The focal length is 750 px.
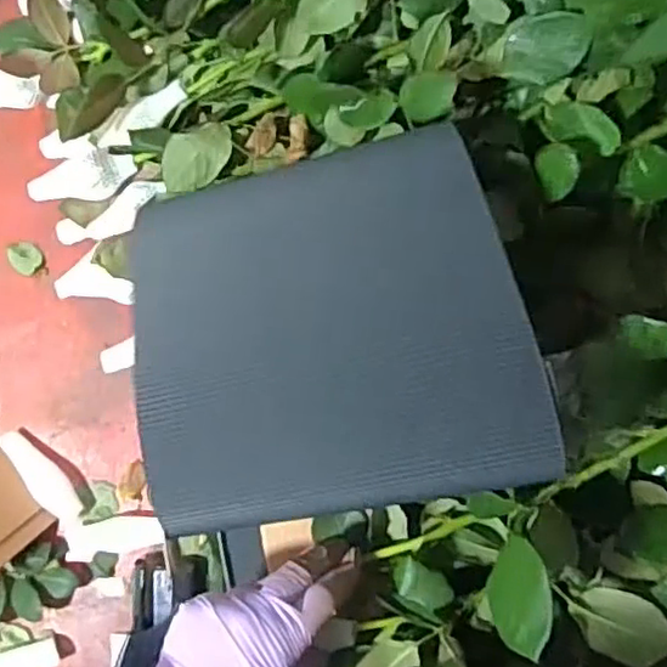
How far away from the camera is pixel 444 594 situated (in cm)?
46.5

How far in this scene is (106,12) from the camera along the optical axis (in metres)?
0.517

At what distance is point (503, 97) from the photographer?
54.4cm

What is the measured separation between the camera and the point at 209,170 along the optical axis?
52.8 centimetres

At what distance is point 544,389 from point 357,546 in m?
0.173

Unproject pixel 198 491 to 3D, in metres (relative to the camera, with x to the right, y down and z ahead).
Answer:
(-0.075, 0.085, 0.397)

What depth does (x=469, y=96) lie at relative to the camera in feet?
1.831

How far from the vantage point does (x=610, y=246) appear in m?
0.571

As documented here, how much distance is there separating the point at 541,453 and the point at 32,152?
1.515 feet

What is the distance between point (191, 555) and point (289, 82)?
0.362 m

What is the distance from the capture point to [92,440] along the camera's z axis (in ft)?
1.939

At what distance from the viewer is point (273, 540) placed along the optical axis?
527 mm

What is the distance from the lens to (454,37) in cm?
53.0

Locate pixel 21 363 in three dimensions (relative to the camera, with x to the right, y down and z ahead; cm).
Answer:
(-26.4, 2.5, 59.6)

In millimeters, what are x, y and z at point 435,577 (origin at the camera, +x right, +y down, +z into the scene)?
(57, 148, 468)
